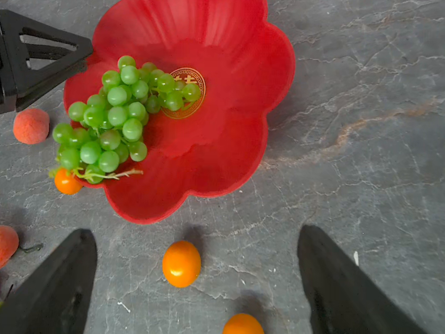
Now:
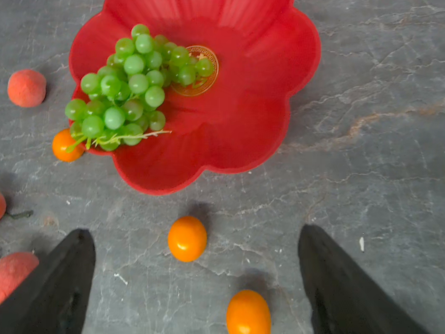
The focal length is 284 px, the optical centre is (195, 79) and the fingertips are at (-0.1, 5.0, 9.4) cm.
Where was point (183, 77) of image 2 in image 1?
[170, 103]
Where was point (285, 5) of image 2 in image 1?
[260, 20]
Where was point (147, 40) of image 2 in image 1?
[131, 71]
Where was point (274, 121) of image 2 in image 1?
[254, 139]
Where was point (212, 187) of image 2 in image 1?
[205, 209]
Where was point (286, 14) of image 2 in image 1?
[262, 29]
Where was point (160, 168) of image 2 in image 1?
[151, 196]
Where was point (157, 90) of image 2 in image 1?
[135, 123]
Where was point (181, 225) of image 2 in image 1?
[174, 251]
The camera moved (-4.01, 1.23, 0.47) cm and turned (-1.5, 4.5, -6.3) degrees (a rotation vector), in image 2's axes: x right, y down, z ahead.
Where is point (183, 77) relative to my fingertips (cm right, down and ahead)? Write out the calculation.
In image 1: (170, 103)
Lens distortion: small
With the camera's turn undone = (170, 103) rotated by (1.5, -4.5, 6.3) degrees = (145, 92)
Disparity in x = 145 - 183 = -38 px
Pixels from centre = 145 - 195 = -50 px
Depth = (focal length · move right - pixels from centre · move ahead) / disparity = (284 · (-4.01) - (-50) · 0.47) / (-38) = (-1138.84 - (-23.5)) / (-38) = -1115.34 / (-38) = 29.4 cm
Right of the camera = (x - centre x) · depth / focal length = (183 - 195) · 29.4 / 284 = -1.2 cm
Down from the camera = (y - centre y) · depth / focal length = (77 - 79) · 29.4 / 284 = -0.2 cm
Offset = (right, down, depth) - fingertips = (-1.2, -0.2, 29.4) - (-0.1, 5.0, 9.4) = (-1.1, -5.2, 20.0) cm
Between the fingers? no
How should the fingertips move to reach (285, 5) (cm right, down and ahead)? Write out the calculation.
In image 1: (260, 20)
Lens distortion: small
With the camera's turn undone = (260, 20) rotated by (1.5, -4.5, 6.3) degrees = (244, 19)
Disparity in x = 244 - 285 = -41 px
Pixels from centre = 244 - 195 = 49 px
Depth = (focal length · move right - pixels from centre · move ahead) / disparity = (284 · (-4.01) - 49 · 0.47) / (-41) = (-1138.84 - 23.03) / (-41) = -1161.87 / (-41) = 28.3 cm
Right of the camera ≈ 9.1 cm
Down from the camera ≈ -6.9 cm
Offset = (right, down, depth) - fingertips = (9.1, -6.9, 28.3) - (-0.1, 5.0, 9.4) = (9.2, -11.9, 18.9) cm
Between the fingers? no
